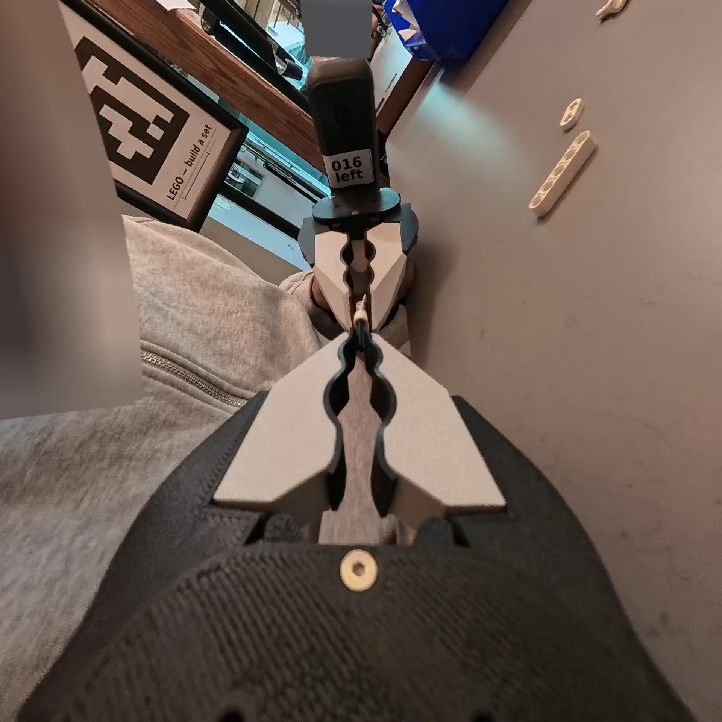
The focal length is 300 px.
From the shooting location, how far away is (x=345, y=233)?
9.52 inches

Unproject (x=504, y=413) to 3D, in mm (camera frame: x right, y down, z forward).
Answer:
(63, 23, 132)

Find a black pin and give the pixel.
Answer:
[360, 337]

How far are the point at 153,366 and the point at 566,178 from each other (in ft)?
0.836

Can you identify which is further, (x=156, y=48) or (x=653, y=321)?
(x=156, y=48)

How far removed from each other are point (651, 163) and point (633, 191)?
12mm

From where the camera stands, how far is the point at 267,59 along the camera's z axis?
515 mm

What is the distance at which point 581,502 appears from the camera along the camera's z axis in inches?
3.79

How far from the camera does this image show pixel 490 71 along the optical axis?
0.949 ft

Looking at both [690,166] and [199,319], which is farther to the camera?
[199,319]

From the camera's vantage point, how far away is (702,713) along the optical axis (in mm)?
64

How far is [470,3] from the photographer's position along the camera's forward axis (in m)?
0.317

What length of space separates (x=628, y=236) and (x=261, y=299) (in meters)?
0.253

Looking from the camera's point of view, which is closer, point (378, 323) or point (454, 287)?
point (378, 323)

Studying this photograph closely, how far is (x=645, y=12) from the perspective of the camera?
15.5cm

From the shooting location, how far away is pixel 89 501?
13.7 centimetres

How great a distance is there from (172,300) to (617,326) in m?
0.257

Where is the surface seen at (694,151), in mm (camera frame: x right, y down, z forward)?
(121, -76, 110)
